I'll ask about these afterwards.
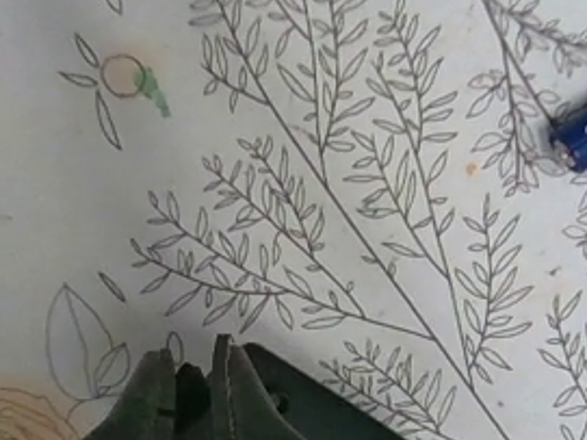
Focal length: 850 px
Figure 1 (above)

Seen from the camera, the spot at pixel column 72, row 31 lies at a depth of 15.8 centimeters.
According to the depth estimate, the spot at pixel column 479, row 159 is 17.7 centimeters from the camera.
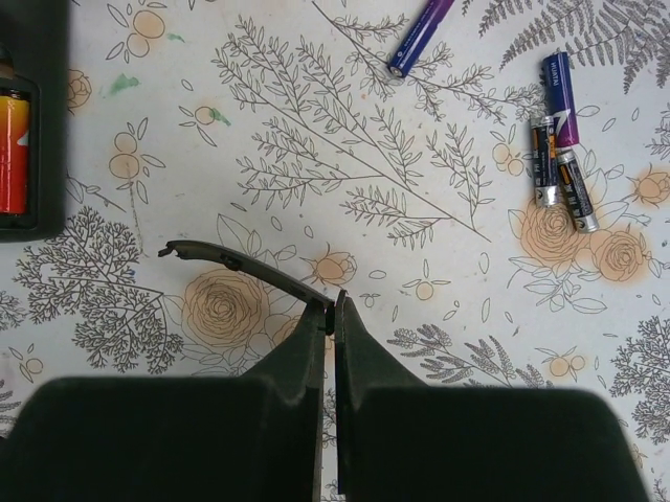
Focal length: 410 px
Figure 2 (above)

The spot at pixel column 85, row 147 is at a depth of 17.7 centimeters.
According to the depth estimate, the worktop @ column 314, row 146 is 18.9 centimeters from the camera.
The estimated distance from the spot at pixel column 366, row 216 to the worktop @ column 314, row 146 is 4.0 centimeters.
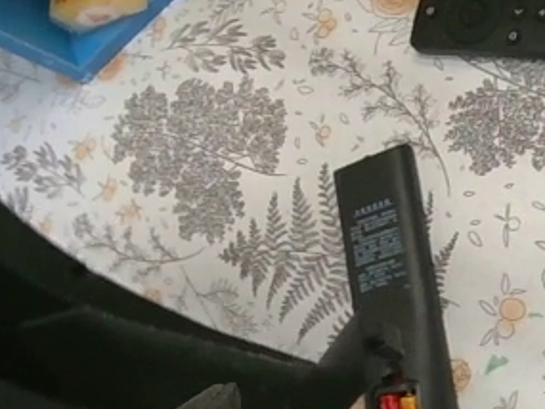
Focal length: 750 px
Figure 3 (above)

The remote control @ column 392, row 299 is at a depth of 36.4 centimeters.
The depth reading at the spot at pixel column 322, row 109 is 44.3 centimeters.
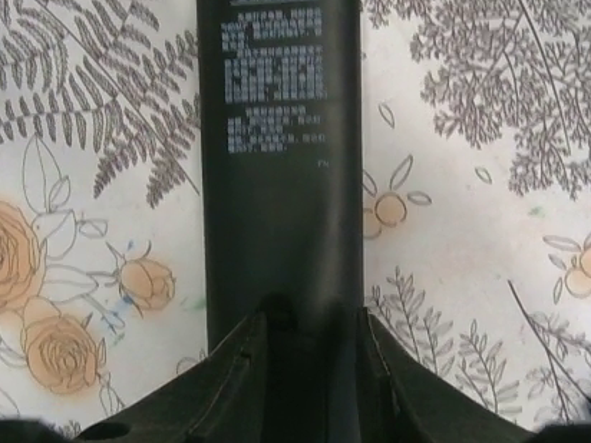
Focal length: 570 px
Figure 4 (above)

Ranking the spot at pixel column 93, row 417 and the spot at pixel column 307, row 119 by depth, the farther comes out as the spot at pixel column 93, row 417.
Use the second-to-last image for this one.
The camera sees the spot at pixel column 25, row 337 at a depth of 21.0 centimeters.
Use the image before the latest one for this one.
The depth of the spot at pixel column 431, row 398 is 33.7 centimeters.
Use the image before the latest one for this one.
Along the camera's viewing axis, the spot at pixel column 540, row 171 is 34.8 centimeters out.
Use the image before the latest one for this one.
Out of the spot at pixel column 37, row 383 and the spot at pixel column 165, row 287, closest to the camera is the spot at pixel column 37, row 383.
